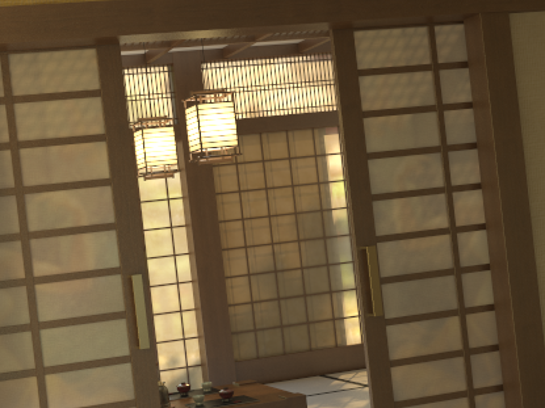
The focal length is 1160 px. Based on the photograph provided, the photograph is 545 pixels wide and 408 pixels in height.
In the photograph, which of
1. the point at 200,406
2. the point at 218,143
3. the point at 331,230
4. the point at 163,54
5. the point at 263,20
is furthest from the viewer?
the point at 331,230

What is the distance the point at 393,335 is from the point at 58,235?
1527 millimetres

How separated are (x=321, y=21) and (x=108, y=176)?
3.52 ft

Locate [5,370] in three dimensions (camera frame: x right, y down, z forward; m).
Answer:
(-1.05, 0.65, 4.48)

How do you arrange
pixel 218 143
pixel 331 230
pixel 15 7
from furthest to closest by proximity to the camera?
pixel 331 230 → pixel 218 143 → pixel 15 7

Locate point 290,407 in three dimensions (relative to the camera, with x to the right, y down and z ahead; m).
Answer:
(0.11, 1.24, 7.11)

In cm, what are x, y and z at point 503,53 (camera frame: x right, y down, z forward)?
(98, -65, 514)

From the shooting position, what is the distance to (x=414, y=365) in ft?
16.8

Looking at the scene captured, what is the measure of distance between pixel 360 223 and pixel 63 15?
61.1 inches

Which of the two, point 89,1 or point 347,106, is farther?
point 347,106

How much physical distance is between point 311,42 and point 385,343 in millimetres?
5611

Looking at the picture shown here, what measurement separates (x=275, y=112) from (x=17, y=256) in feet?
20.4

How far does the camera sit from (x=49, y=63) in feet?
15.1

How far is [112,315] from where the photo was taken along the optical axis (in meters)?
4.64

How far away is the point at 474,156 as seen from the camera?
527cm

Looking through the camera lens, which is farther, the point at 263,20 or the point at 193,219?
the point at 193,219

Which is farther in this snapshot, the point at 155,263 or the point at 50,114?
the point at 155,263

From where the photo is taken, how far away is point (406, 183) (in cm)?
515

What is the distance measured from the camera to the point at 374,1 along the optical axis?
491cm

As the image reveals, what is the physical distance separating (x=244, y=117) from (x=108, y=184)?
19.2ft

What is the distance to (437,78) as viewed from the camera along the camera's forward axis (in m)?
5.22

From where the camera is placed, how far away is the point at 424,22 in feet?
17.0

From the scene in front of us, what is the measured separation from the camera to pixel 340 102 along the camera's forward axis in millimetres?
5040
